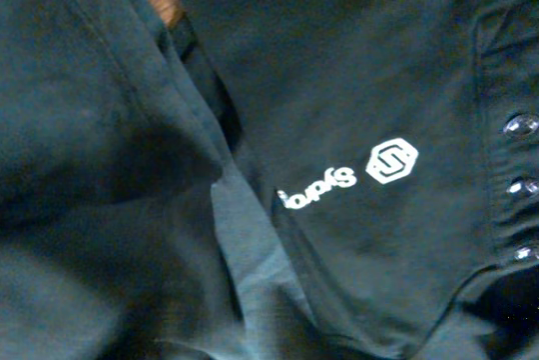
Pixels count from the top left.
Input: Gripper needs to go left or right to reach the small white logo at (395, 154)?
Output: Right
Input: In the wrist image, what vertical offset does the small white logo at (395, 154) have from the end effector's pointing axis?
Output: Up 0.6 inches
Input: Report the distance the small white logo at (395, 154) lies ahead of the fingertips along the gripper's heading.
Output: 3.3 inches
